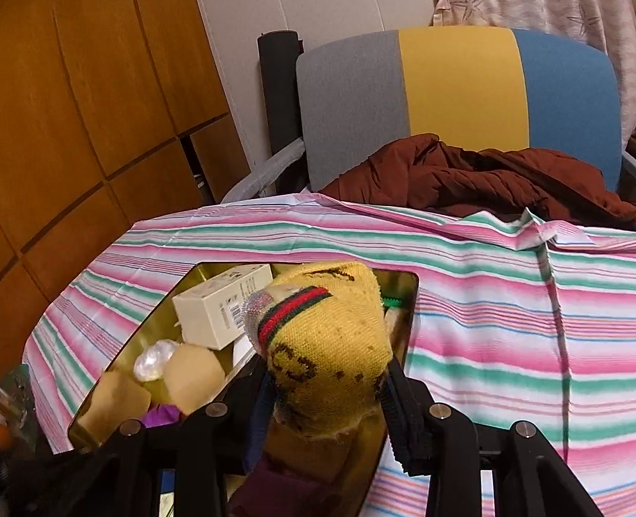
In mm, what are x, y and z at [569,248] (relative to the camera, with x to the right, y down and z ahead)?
(311, -19, 268)

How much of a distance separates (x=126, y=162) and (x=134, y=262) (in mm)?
527

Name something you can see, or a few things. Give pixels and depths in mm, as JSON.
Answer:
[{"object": "jacket", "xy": [495, 180], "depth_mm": 429}, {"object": "knitted pouch", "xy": [327, 348], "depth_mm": 86}, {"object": "chair", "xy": [462, 98], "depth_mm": 703}, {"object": "striped cloth", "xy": [568, 324], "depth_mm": 204}]

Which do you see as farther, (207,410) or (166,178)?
(166,178)

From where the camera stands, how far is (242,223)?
0.521 metres

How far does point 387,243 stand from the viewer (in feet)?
1.213

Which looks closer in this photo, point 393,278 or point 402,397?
point 402,397

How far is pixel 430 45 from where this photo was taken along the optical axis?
67.6cm

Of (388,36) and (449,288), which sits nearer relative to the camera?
(449,288)

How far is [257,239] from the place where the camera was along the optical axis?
46.5 cm

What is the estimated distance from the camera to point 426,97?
750mm

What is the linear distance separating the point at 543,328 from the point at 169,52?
141.8cm

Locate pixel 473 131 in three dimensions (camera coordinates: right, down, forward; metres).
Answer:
(0.457, -0.385, 0.734)

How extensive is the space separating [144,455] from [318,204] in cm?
47.6

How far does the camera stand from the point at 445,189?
1.543ft

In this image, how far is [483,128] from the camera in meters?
0.714

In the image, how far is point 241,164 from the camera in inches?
56.18

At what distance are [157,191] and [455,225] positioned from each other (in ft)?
3.376
